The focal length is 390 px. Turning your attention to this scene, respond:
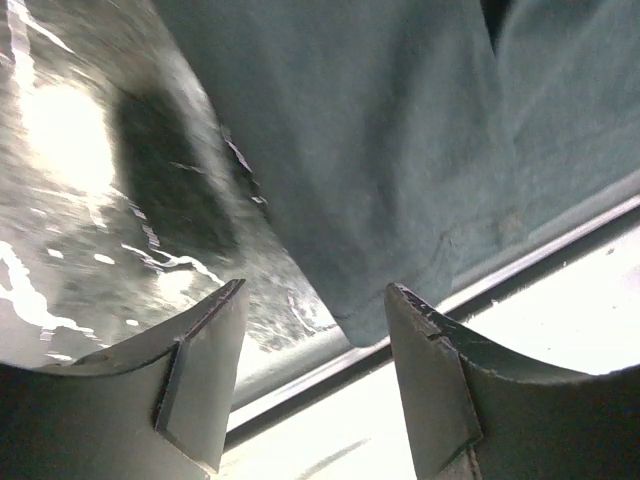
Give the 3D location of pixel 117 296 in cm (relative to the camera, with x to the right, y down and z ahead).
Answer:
(-7.8, 2.0, 14.7)

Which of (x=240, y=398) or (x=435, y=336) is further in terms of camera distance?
(x=240, y=398)

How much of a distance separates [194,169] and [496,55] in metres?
0.127

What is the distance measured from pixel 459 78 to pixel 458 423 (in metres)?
0.133

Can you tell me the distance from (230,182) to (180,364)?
0.264 feet

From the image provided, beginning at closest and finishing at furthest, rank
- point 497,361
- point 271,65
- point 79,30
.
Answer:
point 497,361 → point 79,30 → point 271,65

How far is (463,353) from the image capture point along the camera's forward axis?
7.4 centimetres

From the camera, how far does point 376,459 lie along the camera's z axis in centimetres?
24.8

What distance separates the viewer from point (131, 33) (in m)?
0.114

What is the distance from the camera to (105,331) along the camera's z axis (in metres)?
0.152

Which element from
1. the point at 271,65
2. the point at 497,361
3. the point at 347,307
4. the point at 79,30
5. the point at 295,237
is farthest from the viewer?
the point at 347,307

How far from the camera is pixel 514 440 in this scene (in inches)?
2.05

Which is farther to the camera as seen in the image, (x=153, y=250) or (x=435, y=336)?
(x=153, y=250)

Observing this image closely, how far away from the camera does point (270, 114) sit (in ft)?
0.449

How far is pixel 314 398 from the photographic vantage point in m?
0.209

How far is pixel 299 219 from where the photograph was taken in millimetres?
159

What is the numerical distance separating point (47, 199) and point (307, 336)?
0.390ft

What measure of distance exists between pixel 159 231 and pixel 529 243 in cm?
18.8

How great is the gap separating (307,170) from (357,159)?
0.021 meters

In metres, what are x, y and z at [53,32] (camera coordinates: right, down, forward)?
(-0.075, -0.059, 0.108)

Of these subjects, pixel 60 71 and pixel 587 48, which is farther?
pixel 587 48

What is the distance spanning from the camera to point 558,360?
0.269 m

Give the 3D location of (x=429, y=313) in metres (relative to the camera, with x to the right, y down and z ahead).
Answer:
(0.030, 0.019, 0.107)
